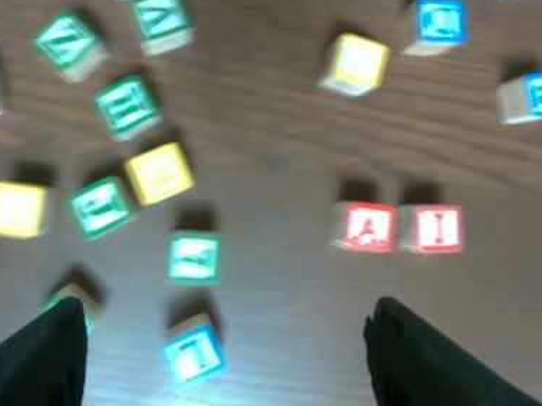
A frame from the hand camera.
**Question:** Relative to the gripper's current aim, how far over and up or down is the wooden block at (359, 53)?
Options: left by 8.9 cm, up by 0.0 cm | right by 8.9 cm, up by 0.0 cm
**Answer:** right by 8.9 cm, up by 0.0 cm

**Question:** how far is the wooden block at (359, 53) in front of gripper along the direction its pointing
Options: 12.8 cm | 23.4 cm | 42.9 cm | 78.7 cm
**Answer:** 23.4 cm

